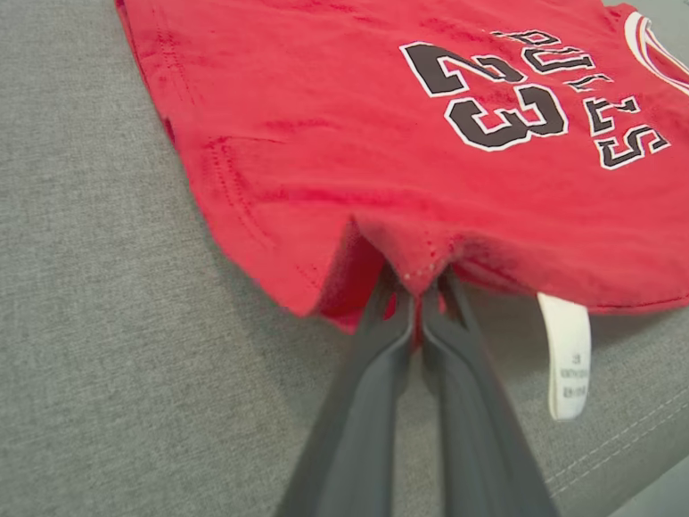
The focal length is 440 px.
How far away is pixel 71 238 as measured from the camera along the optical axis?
0.170m

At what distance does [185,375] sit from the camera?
15.2cm

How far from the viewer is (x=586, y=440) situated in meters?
0.170

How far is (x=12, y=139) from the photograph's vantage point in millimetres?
190

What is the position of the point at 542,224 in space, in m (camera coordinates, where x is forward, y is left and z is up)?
(0.195, -0.093, 0.016)

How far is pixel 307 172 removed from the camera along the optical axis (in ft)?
0.623

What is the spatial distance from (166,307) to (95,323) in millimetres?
22

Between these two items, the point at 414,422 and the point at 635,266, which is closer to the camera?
the point at 414,422

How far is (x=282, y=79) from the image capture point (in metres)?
0.227

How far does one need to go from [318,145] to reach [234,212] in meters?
0.052

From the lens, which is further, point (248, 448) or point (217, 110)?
point (217, 110)

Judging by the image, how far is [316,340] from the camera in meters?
0.164

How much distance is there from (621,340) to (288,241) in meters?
0.158

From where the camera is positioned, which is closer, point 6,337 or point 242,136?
point 6,337

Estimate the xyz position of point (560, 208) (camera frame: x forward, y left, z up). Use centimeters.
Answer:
(20.5, -10.7, 2.5)

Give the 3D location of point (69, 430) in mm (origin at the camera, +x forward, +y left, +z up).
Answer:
(140, 82, -51)

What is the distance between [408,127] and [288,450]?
15.5 cm

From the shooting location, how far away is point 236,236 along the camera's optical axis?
0.555ft

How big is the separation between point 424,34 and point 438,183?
5.22 inches

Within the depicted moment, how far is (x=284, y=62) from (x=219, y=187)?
9.7 centimetres

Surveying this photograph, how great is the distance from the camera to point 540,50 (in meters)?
0.281
